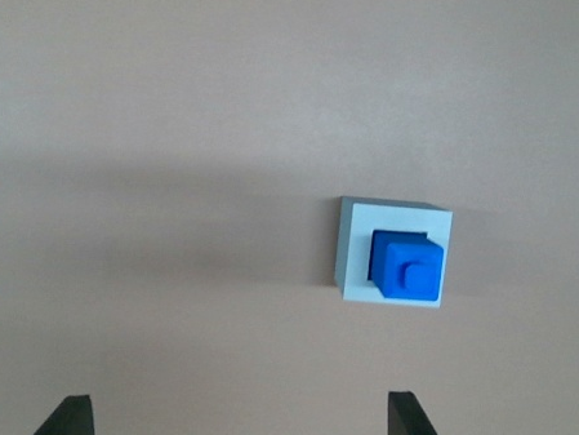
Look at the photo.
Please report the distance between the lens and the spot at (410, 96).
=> 52.0 cm
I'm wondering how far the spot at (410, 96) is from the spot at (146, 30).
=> 28.1 cm
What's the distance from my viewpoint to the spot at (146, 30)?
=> 50.6 cm
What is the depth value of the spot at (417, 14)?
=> 51.1 cm
